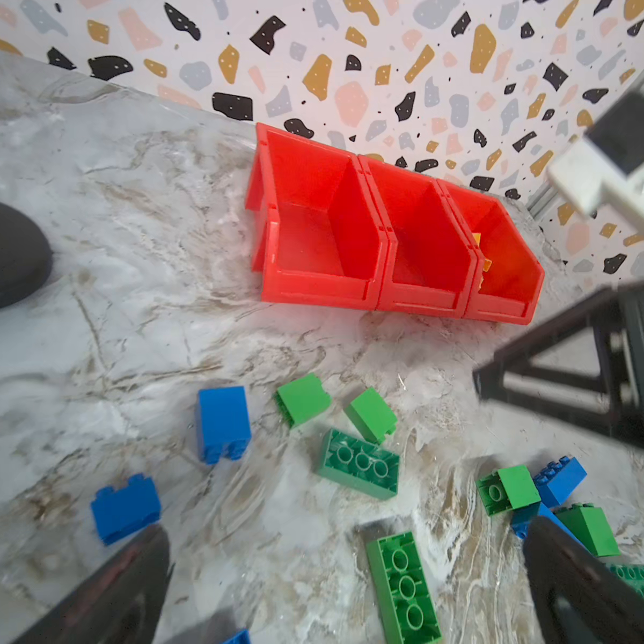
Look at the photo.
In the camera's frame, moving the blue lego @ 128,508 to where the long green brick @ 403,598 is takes 16.1 cm to the right, 7.7 cm down and 4.5 cm forward.
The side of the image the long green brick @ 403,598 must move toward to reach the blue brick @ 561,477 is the right.
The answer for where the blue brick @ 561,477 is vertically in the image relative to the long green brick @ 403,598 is up.
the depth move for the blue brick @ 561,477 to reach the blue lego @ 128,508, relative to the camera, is closer
